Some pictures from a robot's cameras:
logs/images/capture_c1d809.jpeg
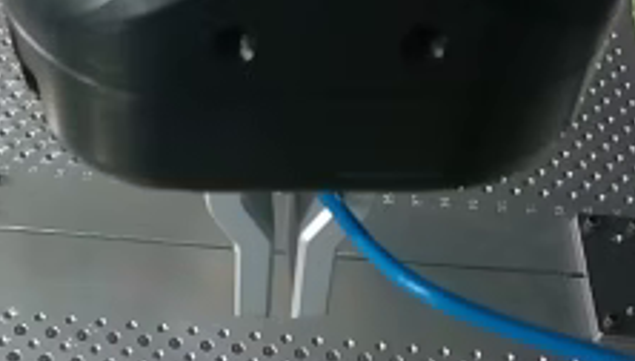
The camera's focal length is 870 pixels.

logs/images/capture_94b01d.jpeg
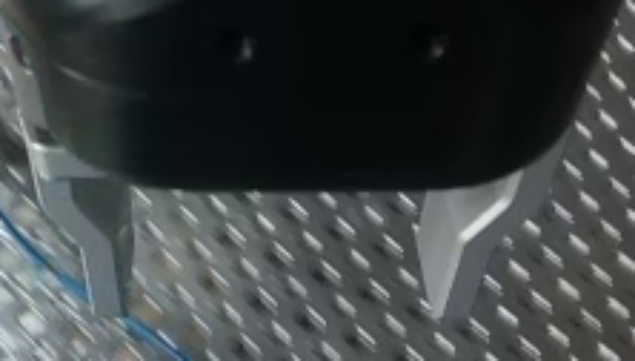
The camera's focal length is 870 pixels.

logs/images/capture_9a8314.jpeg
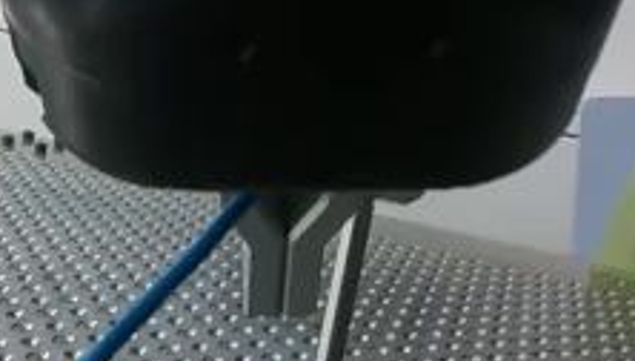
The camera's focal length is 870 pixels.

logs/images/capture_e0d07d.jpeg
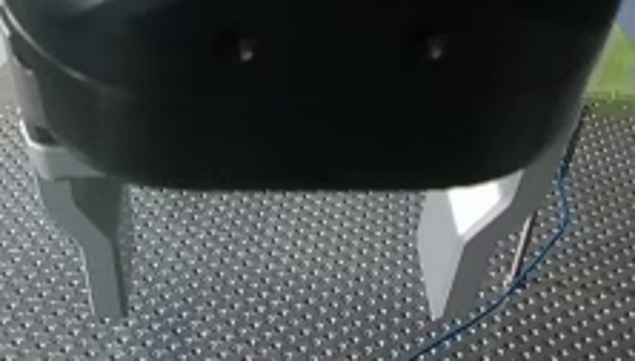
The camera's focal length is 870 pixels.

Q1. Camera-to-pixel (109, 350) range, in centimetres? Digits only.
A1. 65.0

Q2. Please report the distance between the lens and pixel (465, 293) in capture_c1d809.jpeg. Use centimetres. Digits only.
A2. 58.9

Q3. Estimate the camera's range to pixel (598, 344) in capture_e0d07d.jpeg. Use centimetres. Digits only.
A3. 71.0

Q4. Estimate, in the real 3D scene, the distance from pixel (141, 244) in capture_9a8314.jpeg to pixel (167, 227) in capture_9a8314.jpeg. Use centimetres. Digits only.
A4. 4.4

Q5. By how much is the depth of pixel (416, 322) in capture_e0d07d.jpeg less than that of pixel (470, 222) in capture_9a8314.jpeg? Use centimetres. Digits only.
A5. 37.5

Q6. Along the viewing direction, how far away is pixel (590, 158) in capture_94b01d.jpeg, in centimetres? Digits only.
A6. 38.6

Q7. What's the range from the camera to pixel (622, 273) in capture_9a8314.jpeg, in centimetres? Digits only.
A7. 61.2

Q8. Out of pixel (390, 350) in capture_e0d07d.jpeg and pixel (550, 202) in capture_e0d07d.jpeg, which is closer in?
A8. pixel (390, 350) in capture_e0d07d.jpeg

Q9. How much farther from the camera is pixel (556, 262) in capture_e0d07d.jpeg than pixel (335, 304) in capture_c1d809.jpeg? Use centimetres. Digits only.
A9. 23.2

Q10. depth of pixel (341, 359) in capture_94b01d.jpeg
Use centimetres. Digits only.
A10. 33.4

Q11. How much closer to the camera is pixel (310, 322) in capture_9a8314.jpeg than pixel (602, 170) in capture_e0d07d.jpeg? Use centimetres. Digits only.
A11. 53.1

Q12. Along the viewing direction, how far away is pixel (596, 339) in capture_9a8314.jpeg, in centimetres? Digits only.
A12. 47.2

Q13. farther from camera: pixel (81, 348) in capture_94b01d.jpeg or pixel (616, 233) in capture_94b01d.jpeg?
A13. pixel (616, 233) in capture_94b01d.jpeg

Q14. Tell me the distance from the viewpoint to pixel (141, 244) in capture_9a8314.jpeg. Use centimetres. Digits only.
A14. 48.8

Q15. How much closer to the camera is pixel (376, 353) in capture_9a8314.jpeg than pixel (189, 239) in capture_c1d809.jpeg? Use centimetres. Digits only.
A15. 19.7

